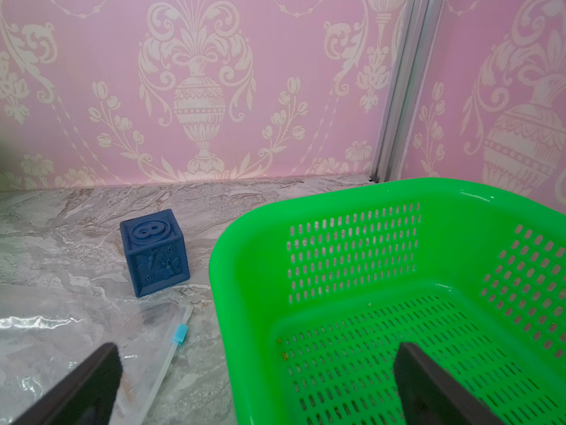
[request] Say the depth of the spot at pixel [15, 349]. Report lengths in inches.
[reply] 8.7
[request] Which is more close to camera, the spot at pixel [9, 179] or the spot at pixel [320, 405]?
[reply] spot at pixel [320, 405]
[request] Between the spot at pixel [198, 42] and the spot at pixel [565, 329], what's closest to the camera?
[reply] spot at pixel [565, 329]
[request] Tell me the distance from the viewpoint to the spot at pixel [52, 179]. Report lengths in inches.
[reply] 17.8
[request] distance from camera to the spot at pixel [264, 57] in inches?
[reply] 16.6
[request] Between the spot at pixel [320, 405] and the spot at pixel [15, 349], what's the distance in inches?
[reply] 9.7
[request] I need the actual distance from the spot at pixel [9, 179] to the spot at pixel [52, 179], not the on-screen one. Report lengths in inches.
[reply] 2.7
